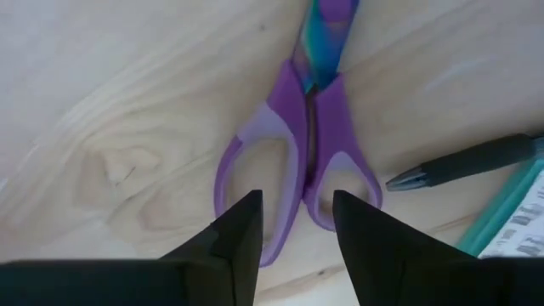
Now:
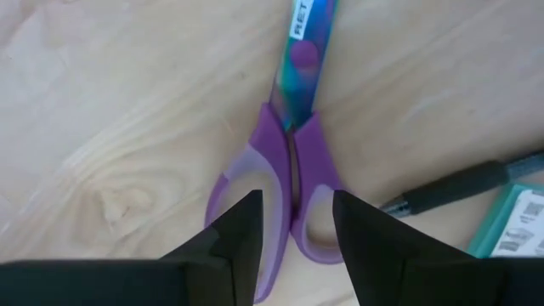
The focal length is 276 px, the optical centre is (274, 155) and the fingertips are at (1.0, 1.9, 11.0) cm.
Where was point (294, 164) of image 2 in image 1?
[313, 128]
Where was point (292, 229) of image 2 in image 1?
[305, 196]
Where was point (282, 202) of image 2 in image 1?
[298, 168]
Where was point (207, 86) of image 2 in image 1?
[222, 38]
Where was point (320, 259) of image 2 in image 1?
[331, 227]
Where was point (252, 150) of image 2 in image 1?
[269, 111]
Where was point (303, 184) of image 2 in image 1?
[320, 152]
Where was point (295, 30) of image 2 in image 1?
out of view
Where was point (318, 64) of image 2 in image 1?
[349, 19]
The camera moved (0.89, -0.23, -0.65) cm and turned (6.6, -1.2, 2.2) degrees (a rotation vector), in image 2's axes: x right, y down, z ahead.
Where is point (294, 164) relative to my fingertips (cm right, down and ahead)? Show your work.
In image 1: (313, 128)
Lens distortion: small
Corrected for the turn = (313, 128) rotated by (-6.6, 1.2, -2.2) degrees = (318, 158)
Shift in x = 318 - 294 = 24 px
Pixels from centre = 318 - 274 = 44 px
Depth = (focal length · move right - pixels from centre · move ahead) / shift = (276 · 0.89 - 44 · (-0.65)) / 24 = (245.64 - (-28.6)) / 24 = 274.24 / 24 = 11.4 cm
Right of the camera = (x - centre x) · depth / focal length = (294 - 274) · 11.4 / 276 = 0.8 cm
Down from the camera = (y - centre y) · depth / focal length = (164 - 155) · 11.4 / 276 = 0.4 cm
From the fingertips = (right, down, depth) - fingertips = (0.8, 0.4, 11.4) - (1.0, 1.9, 11.0) = (-0.2, -1.5, 0.4) cm
Between the fingers? maybe
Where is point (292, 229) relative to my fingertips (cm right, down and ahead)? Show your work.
In image 1: (305, 196)
Lens distortion: small
Corrected for the turn = (305, 196) rotated by (-6.6, 1.2, -2.2) degrees = (314, 228)
Shift in x = 314 - 292 = 22 px
Pixels from centre = 314 - 274 = 40 px
Depth = (focal length · move right - pixels from centre · move ahead) / shift = (276 · 0.89 - 40 · (-0.65)) / 22 = (245.64 - (-26)) / 22 = 271.64 / 22 = 12.3 cm
Right of the camera = (x - centre x) · depth / focal length = (292 - 274) · 12.3 / 276 = 0.8 cm
Down from the camera = (y - centre y) · depth / focal length = (229 - 155) · 12.3 / 276 = 3.3 cm
From the fingertips = (right, down, depth) - fingertips = (0.8, 3.3, 12.3) - (1.0, 1.9, 11.0) = (-0.2, 1.4, 1.3) cm
Between the fingers? no
